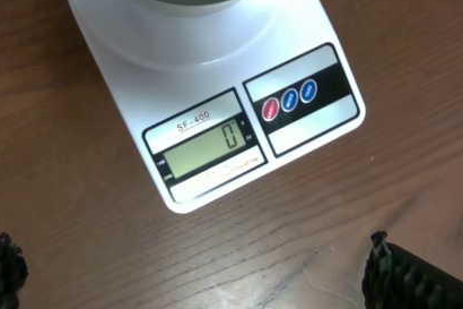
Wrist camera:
**Determine if the red round button is positioned left of the end effector.**
no

**teleop check: sideways distance from claw to the scale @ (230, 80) (cm)?**
The left-right offset of the scale with respect to the end effector is 2.2 cm right.

**What's the forward offset of the display from the fingertips along the tool axis (cm)?**
The remaining forward travel before the fingers are even with the display is 14.3 cm.

**How far off is the scale from whoever took this picture (cm)?**
From the viewpoint of this photo, the scale is 23.9 cm away.

**Forward distance along the approach axis, fingertips to the red round button (cm)?**
Along where the gripper points, the separation between its tips and the red round button is 15.5 cm.

**What lateral offset separates the display from the gripper's fingertips (cm)?**
The arm's lateral step to align the jaws with the display is 1.6 cm right.

